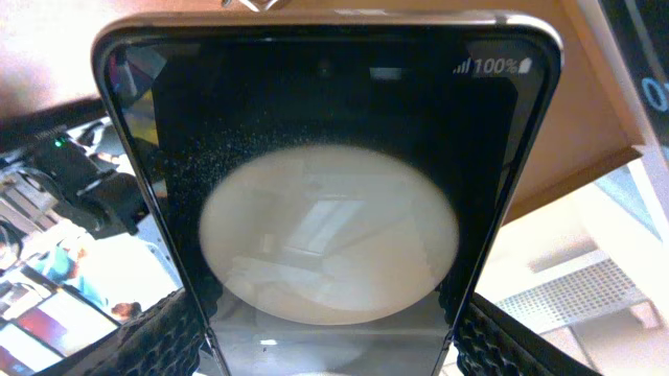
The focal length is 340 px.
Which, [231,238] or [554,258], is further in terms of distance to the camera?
[554,258]

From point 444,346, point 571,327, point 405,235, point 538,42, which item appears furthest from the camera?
point 571,327

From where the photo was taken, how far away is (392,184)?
68 mm

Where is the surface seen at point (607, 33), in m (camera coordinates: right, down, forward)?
(0.628, -0.357, 0.775)

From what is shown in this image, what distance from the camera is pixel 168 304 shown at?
3.31 inches

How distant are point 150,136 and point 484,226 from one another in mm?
70

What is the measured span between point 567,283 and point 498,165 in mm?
2284

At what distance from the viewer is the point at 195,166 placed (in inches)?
2.63

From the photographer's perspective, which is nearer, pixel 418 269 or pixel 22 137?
pixel 418 269

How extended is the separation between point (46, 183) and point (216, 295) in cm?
46.8

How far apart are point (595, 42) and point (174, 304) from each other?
1.016 meters

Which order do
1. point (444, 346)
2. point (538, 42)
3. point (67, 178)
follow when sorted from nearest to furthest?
point (538, 42), point (444, 346), point (67, 178)

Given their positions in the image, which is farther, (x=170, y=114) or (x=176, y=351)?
(x=176, y=351)

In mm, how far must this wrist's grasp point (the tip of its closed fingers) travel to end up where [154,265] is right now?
469

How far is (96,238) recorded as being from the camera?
437mm

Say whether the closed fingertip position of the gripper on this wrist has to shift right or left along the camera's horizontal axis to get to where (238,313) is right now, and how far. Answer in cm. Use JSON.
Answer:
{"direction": "left", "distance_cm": 2.5}

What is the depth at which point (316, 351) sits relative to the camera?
101 millimetres

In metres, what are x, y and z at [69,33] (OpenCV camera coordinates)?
(-0.248, -0.145, 0.313)

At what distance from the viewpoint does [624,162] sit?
855mm

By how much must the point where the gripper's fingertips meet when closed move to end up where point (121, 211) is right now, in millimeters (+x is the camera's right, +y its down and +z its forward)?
(-267, -5, 328)

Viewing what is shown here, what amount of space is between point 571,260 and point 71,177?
230.5 cm

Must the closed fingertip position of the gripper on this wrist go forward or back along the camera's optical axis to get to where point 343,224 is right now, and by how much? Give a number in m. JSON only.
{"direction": "back", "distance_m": 0.022}

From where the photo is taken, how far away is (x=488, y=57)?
5.4 cm

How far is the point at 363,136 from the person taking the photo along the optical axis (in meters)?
0.063

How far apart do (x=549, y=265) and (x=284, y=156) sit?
2.322 meters

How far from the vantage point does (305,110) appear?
0.198ft

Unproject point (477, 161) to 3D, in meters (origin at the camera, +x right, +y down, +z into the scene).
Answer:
(0.027, -0.005, 0.065)
